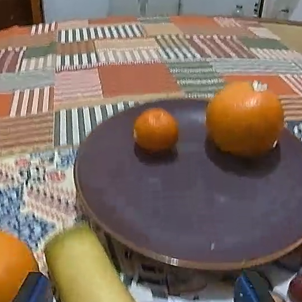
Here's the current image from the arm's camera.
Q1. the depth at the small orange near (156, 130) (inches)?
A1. Close to 10.7 inches.

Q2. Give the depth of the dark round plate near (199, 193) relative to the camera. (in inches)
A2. The dark round plate near (199, 193) sits about 10.1 inches away.

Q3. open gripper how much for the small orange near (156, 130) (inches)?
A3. It measures about 1.5 inches.

